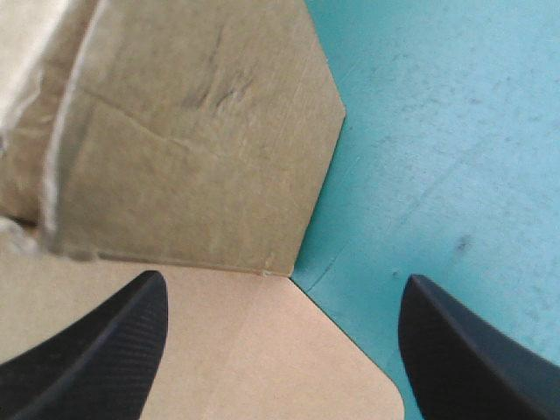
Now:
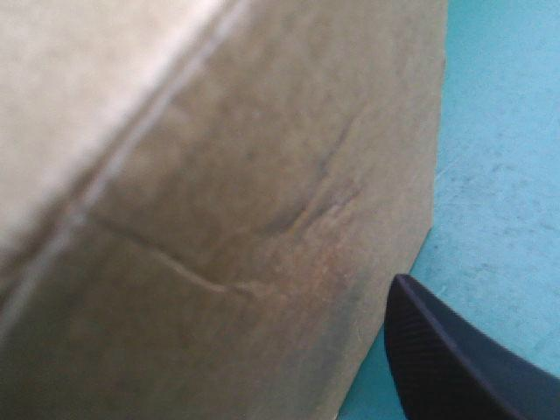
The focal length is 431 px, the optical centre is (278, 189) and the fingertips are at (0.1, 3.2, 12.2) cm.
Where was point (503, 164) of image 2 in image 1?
[401, 53]
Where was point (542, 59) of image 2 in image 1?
out of view
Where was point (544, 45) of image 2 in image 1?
out of view
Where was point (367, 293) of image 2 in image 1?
[292, 166]
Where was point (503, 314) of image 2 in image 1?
[401, 172]
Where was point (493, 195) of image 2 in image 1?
[393, 80]
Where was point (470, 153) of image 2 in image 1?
[374, 47]
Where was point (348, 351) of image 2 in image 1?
[288, 212]
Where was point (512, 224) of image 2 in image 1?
[407, 102]
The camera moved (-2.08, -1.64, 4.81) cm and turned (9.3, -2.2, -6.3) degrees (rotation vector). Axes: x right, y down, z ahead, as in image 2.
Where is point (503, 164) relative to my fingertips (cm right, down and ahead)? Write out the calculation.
In image 1: (401, 53)
Lens distortion: small
With the camera's turn undone = (401, 53) rotated by (-9.3, 2.2, 6.3) degrees = (425, 140)
Parallax in x = 425 - 503 = -78 px
Pixels from centre = 425 - 278 = 147 px
Depth = (focal length * move right - pixels from centre * move ahead) / parallax = (431 * (-2.08) - 147 * 4.81) / (-78) = (-896.48 - 707.07) / (-78) = -1603.55 / (-78) = 20.6 cm
Right of the camera = (x - centre x) * depth / focal length = (503 - 278) * 20.6 / 431 = 10.8 cm
Down from the camera = (y - centre y) * depth / focal length = (164 - 189) * 20.6 / 431 = -1.2 cm
From the fingertips = (right, down, depth) - fingertips = (10.8, -1.2, 20.6) - (0.1, 3.2, 12.2) = (10.7, -4.4, 8.4) cm
Would closing now pinch that exact spot? no
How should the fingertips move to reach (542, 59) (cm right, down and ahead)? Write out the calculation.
In image 1: out of view, so can't triangulate
Estimated depth ~ 21.6 cm
Right of the camera ~ 13.0 cm
Down from the camera ~ -6.4 cm
From the fingertips = (right, down, depth) - fingertips = (13.0, -6.4, 21.6) - (0.1, 3.2, 12.2) = (12.9, -9.6, 9.4) cm
Would closing now pinch that exact spot? no
